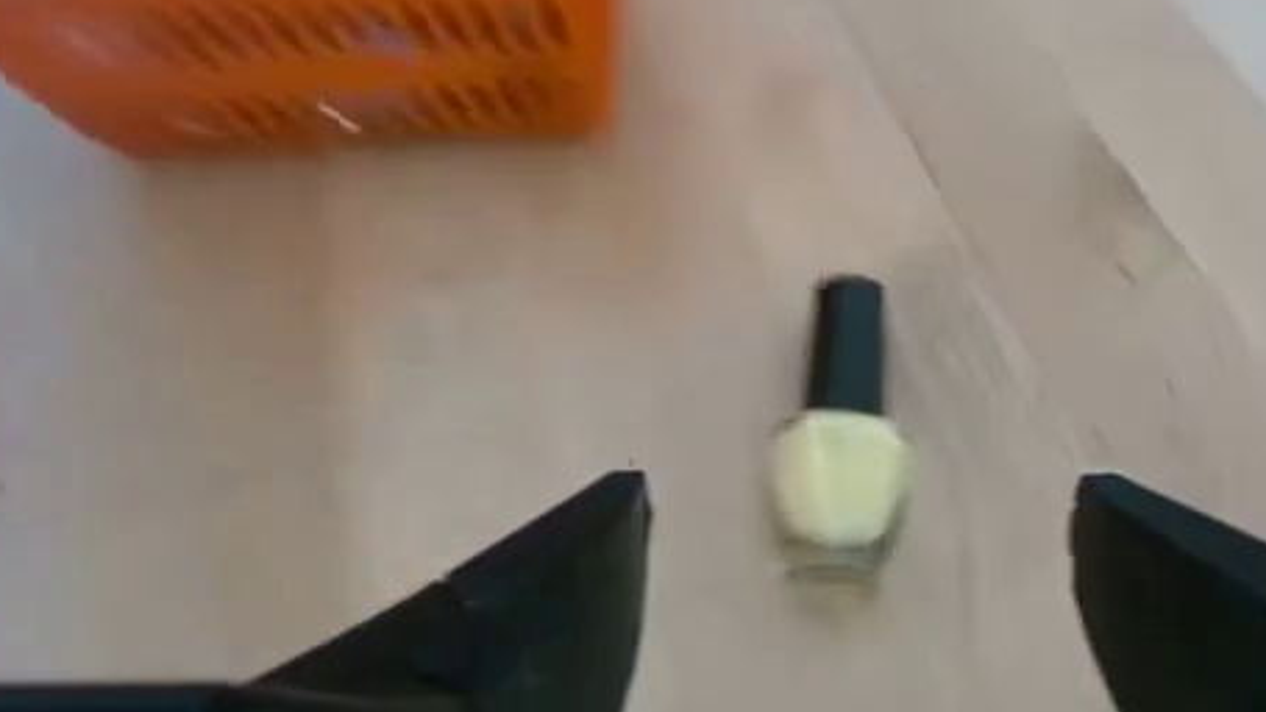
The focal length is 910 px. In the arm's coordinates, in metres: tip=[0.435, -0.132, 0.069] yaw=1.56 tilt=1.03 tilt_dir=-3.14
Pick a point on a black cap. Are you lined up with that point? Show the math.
Black cap: pixel (847, 382)
Where the gripper would land, going straight down: (837, 674)
Error right in the picture ≈ 0.002 m
Error up in the picture ≈ 0.050 m
Picture right, in the arm's axes = (cos(yaw), sin(yaw)) = (cos(1.56), sin(1.56)) = (0.011, 1.000)
Picture up, in the arm's axes = (-sin(yaw), cos(yaw)) = (-1.000, 0.011)
Move = error right · picture right + error up · picture up = 0.002 · (0.011, 1.000) + 0.050 · (-1.000, 0.011) = (-0.050, 0.003) m
New position = tip + move = (0.435, -0.132) + (-0.050, 0.003) = (0.385, -0.129) m
Length of the move = √((-0.050)² + 0.003²) = 0.050 m
Lined up (within 0.02 m)? 0.050 ≥ 0.02, so no
